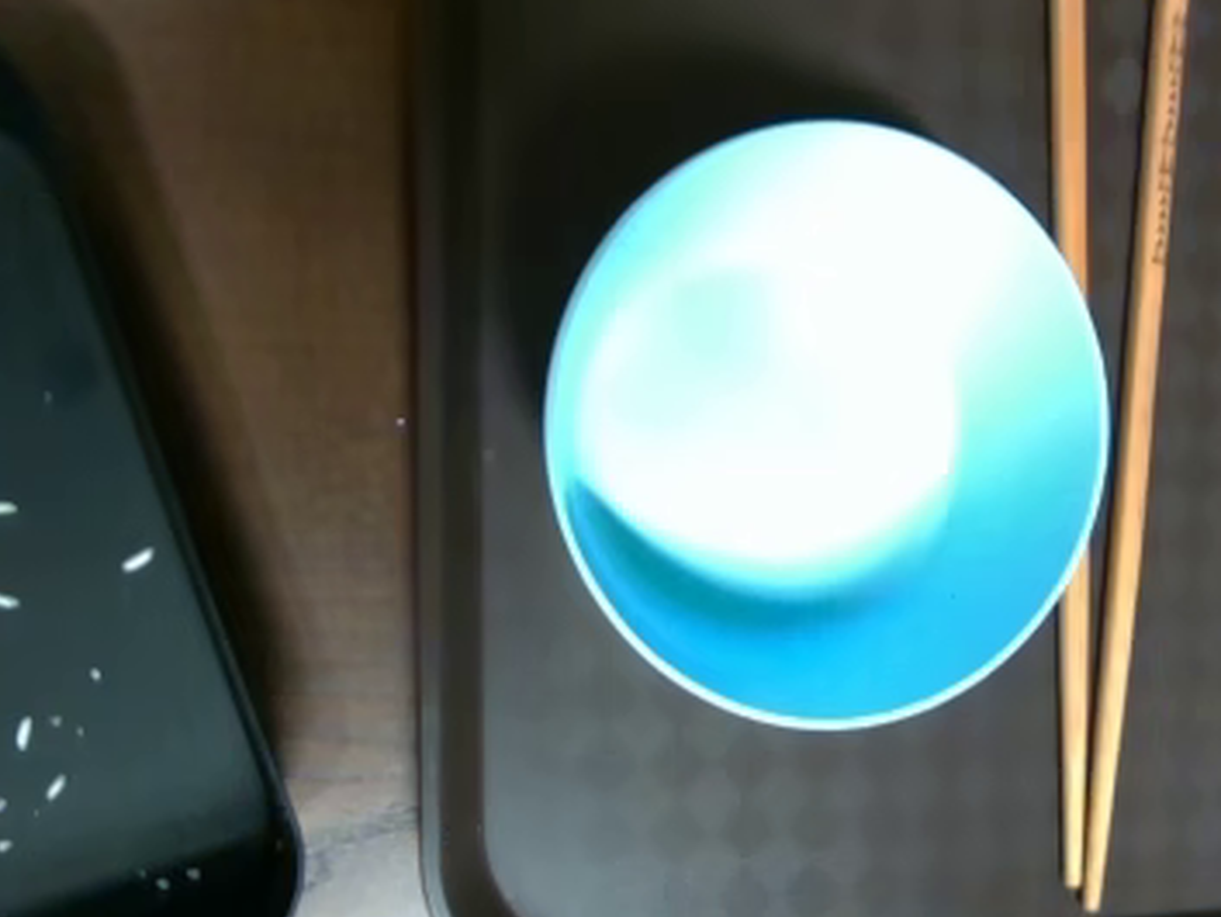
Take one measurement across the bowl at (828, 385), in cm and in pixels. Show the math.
True span ≈ 12.0 cm
Edges: (824, 122), (824, 728)
Span in pixels = 728 − 122 = 606 px
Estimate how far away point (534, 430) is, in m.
0.258
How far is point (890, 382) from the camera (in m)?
0.271
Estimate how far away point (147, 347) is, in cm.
24.1
